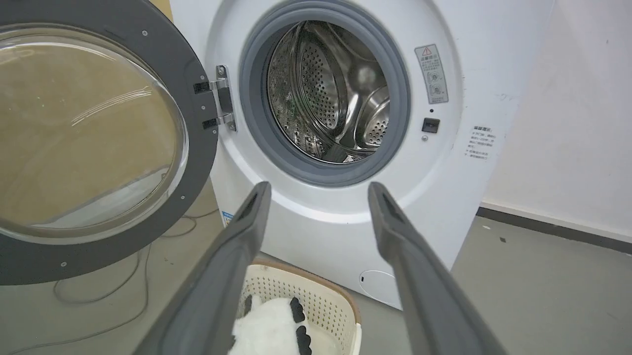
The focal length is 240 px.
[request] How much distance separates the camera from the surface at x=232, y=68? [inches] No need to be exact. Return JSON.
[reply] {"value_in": 19}
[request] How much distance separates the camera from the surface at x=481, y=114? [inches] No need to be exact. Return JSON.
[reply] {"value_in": 13}
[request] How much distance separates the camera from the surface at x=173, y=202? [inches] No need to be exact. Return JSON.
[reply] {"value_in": 19}
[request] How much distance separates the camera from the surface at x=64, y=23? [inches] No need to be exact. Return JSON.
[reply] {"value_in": 11}
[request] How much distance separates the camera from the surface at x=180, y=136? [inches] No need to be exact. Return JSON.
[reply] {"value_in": 16}
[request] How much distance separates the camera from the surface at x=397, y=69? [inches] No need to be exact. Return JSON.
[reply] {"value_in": 14}
